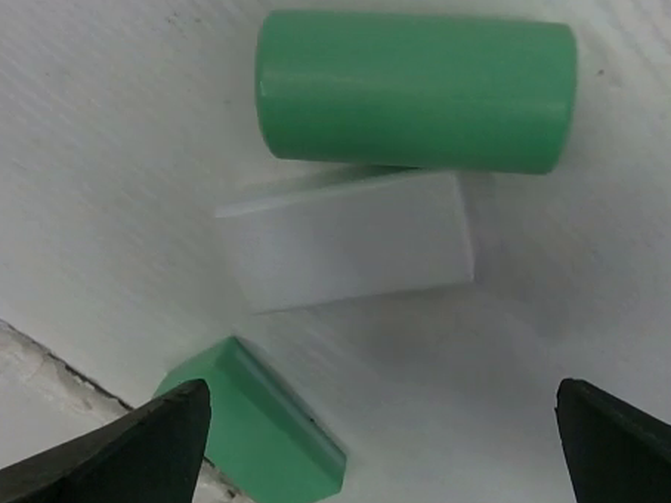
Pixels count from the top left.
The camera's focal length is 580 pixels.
### The green cylinder: nearer than 100mm to the end effector's fingertips? Answer yes or no.
yes

### What is the depth value of the white block near (x=348, y=241)? Use mm.
146mm

### Gripper needs to go left or right to reach the green rectangular block near (x=251, y=443)?
left

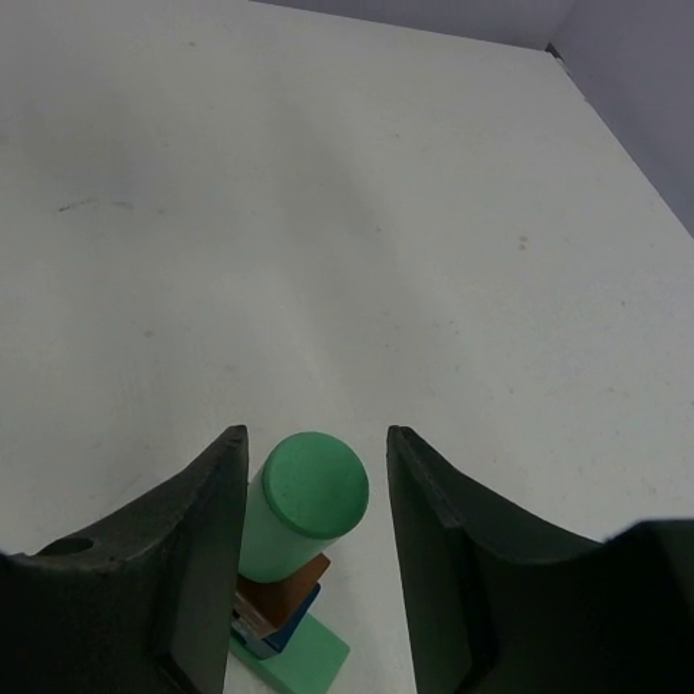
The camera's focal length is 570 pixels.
### The brown block near (x=281, y=594): nearer than 50mm to the end effector's fingertips? Answer yes or no.
no

### What is the depth value of the green cylinder near (x=311, y=498)? Use mm.
151mm

